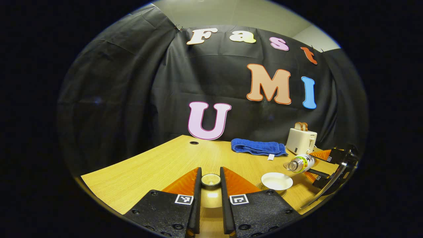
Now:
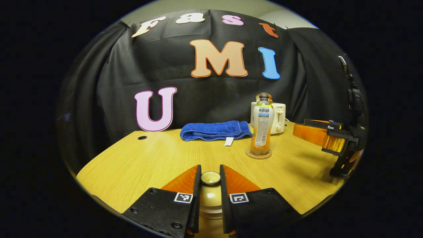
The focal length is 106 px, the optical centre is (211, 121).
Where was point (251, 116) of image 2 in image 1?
[288, 140]
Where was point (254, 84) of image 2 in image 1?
[295, 112]
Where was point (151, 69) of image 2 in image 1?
[209, 83]
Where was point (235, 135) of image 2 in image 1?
[276, 153]
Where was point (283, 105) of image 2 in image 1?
[315, 133]
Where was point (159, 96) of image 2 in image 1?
[214, 109]
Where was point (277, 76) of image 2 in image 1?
[314, 106]
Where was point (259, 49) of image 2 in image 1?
[302, 78]
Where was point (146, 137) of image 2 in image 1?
[197, 142]
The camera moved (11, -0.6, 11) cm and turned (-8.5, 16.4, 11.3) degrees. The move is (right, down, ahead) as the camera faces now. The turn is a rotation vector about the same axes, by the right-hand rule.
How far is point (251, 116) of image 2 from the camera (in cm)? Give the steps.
Same point in image 1: (288, 140)
Lens distortion: too large to triangulate
Depth ≈ 60.7 cm
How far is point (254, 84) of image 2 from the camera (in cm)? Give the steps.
Same point in image 1: (295, 112)
Lens distortion: too large to triangulate
Depth ≈ 59.9 cm
